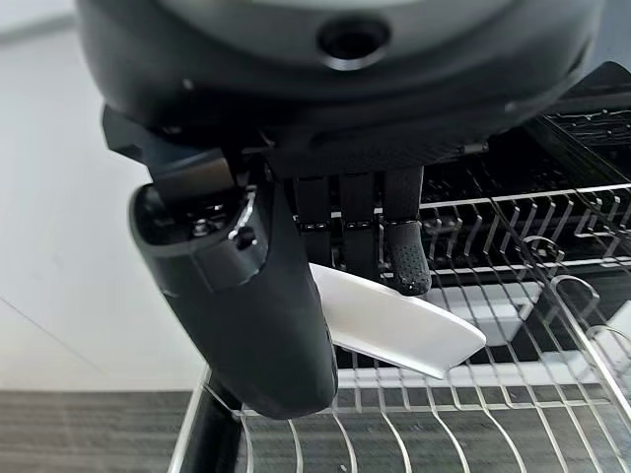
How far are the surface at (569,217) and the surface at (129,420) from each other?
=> 34.6in
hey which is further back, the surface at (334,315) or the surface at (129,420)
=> the surface at (129,420)
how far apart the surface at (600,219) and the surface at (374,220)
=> 11.1in
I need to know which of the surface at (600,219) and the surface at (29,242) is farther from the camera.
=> the surface at (29,242)
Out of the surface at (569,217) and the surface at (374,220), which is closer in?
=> the surface at (374,220)
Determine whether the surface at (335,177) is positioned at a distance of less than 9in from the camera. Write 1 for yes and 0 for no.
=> 1
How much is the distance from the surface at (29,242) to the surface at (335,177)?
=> 14.9in
